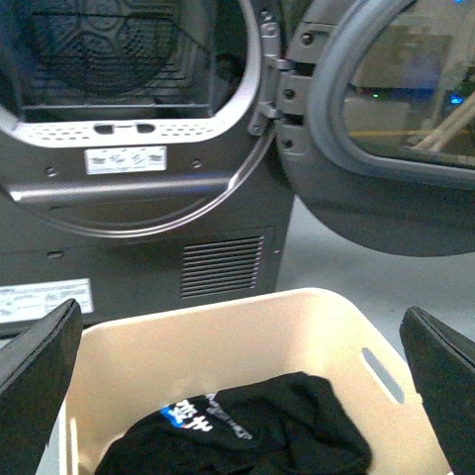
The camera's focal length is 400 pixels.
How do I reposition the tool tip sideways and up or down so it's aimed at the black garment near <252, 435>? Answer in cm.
Aiming the tool tip at the black garment near <252, 435> without moving forward requires 4.9 centimetres to the right and 36.0 centimetres down.
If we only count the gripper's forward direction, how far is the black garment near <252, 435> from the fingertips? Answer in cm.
Looking down the gripper's axis, the fingertips are behind the black garment near <252, 435> by 20.8 centimetres.
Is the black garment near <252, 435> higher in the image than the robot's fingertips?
No.
